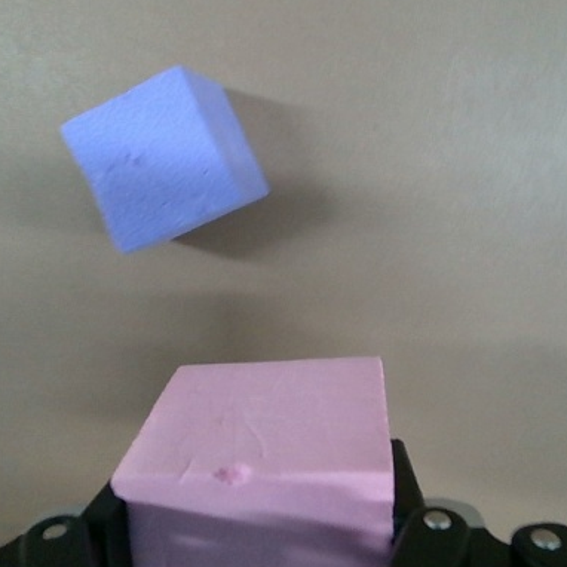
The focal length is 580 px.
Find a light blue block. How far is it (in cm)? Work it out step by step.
Pixel: (164, 155)
Edges: (132, 88), (197, 226)
Apparent size = sqrt((197 - 132)^2 + (226 - 88)^2) = 153 px
Physical size: about 5.9 cm
Distance from the camera = focal length * physical size / apparent size = 580 * 5.9 / 153 = 22.4 cm
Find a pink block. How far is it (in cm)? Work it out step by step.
Pixel: (253, 480)
Edges: (115, 488), (392, 480)
Apparent size = sqrt((392 - 115)^2 + (488 - 480)^2) = 277 px
Physical size: about 5.8 cm
Distance from the camera = focal length * physical size / apparent size = 580 * 5.8 / 277 = 12.1 cm
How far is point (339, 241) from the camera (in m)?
0.282
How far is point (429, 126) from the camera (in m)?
0.269
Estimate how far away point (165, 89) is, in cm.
22.0
